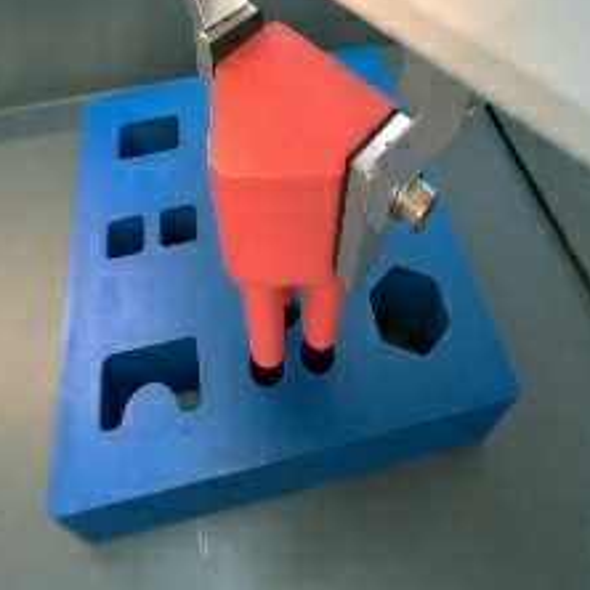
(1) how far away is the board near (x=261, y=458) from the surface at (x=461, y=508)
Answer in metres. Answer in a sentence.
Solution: In the real scene, the surface at (x=461, y=508) and the board near (x=261, y=458) are separated by 0.119m, point to point.
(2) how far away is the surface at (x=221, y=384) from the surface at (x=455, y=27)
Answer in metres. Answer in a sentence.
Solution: In the real scene, the surface at (x=455, y=27) and the surface at (x=221, y=384) are separated by 0.168m, point to point.
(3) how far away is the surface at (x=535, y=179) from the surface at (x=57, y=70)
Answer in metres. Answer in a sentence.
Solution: In the real scene, the surface at (x=57, y=70) and the surface at (x=535, y=179) are separated by 0.421m, point to point.
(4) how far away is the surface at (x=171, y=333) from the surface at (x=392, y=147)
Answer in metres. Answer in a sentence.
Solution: In the real scene, the surface at (x=392, y=147) and the surface at (x=171, y=333) are separated by 0.154m, point to point.
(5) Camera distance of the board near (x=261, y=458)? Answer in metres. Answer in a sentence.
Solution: From the viewpoint of this photo, the board near (x=261, y=458) is 0.195m away.
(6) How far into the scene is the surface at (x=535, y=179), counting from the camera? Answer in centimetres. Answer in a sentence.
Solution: The camera sees the surface at (x=535, y=179) at a depth of 33.1cm.
